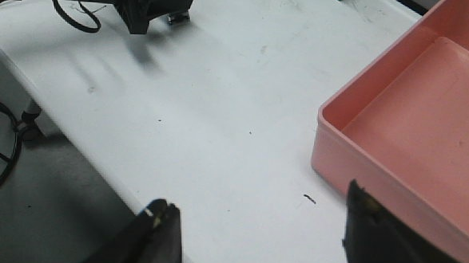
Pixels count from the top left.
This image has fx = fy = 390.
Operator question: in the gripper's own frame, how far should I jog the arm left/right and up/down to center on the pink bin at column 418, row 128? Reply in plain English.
It's 19.1 cm right and 10.8 cm down.
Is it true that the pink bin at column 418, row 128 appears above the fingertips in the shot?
Yes.
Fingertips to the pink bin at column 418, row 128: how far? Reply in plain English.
Close to 40.6 cm.
